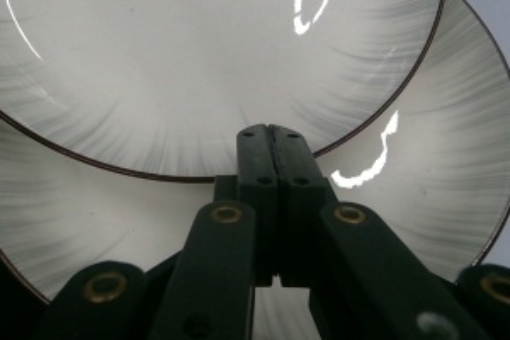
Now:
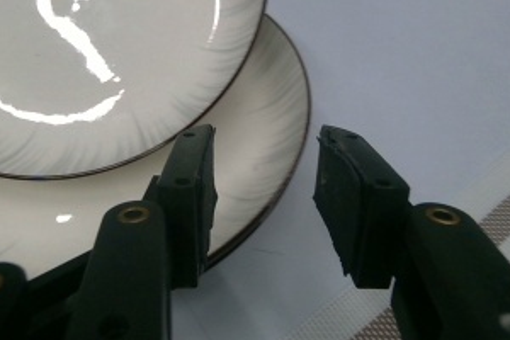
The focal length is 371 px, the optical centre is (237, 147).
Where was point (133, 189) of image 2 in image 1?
hidden
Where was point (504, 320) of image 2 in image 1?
on the gripper
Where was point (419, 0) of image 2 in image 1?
out of view
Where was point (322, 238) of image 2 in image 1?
hidden
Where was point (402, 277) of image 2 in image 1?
on the gripper
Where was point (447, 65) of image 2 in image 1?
out of view
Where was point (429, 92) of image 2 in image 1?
out of view
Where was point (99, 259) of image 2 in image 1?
on the gripper
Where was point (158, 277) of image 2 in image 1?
on the gripper
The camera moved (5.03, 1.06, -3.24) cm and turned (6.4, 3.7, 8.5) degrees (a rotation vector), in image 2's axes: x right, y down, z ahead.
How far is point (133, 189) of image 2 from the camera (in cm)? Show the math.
Same point in image 1: hidden, so can't triangulate
Depth by eye ≈ 16.9 cm
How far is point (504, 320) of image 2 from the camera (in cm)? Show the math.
Same point in image 1: it moves with the camera, so can't triangulate
Depth by eye ≈ 4.6 cm
